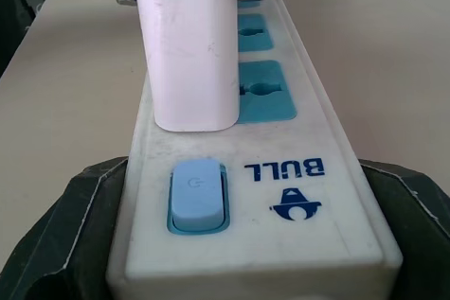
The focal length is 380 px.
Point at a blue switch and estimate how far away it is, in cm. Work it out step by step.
Pixel: (197, 201)
Edge pixels: (170, 196), (225, 196)
Size in the image = 225 - 170 = 55 px
Actual size ≈ 1.1 cm
Depth = focal length * actual size / size in the image = 380 * 1.1 / 55 = 7.6 cm
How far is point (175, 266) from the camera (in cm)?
6.8
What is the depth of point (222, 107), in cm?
9.3
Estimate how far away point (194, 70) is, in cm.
8.7
